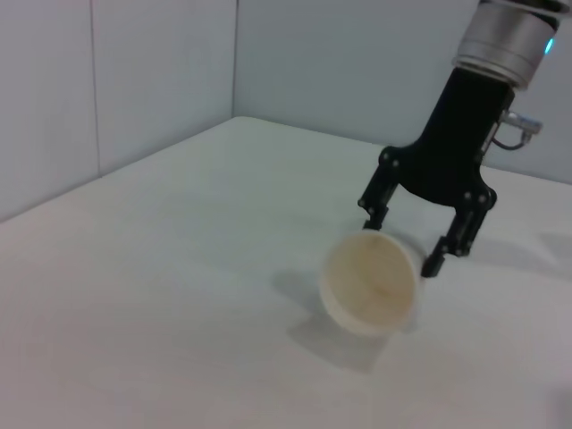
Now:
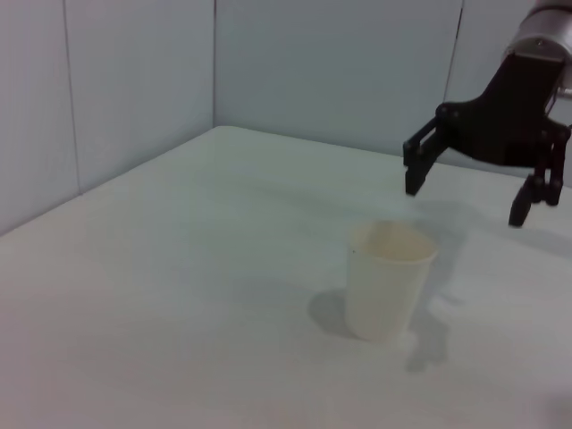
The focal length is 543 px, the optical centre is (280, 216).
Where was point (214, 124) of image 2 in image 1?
[232, 114]
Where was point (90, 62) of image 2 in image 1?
[114, 47]
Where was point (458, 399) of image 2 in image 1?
[463, 387]
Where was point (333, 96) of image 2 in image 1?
[352, 89]
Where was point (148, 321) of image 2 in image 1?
[162, 299]
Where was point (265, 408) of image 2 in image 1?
[272, 386]
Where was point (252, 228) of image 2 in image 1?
[266, 215]
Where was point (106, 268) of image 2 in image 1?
[123, 247]
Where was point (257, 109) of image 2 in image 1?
[276, 100]
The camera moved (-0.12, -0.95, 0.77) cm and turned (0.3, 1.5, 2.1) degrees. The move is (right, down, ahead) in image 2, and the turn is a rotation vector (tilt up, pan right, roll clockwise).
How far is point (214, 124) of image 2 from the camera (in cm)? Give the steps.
Same point in image 1: (232, 114)
Lens distortion: small
With the camera's turn undone = (232, 114) rotated by (-0.3, -1.5, -2.1) degrees = (214, 119)
Shift in y = 119 - 124 = -5 px, too small to triangulate
Depth ≈ 95.7 cm
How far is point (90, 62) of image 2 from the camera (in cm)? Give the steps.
Same point in image 1: (114, 47)
Lens distortion: small
With the camera's turn undone = (114, 47) rotated by (-0.3, -1.5, -2.1) degrees = (93, 55)
Shift in y = 55 - 62 = -7 px, too small to triangulate
Depth ≈ 61.9 cm
